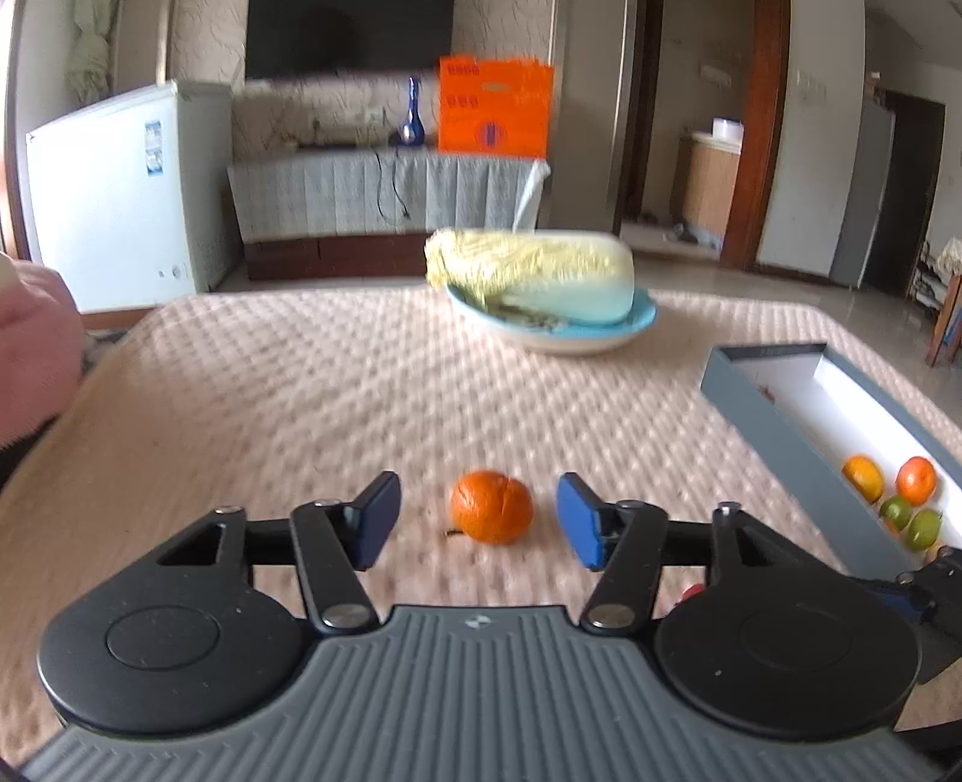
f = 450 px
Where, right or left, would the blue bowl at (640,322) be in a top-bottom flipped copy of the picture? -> right
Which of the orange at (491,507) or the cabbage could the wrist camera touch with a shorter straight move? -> the orange
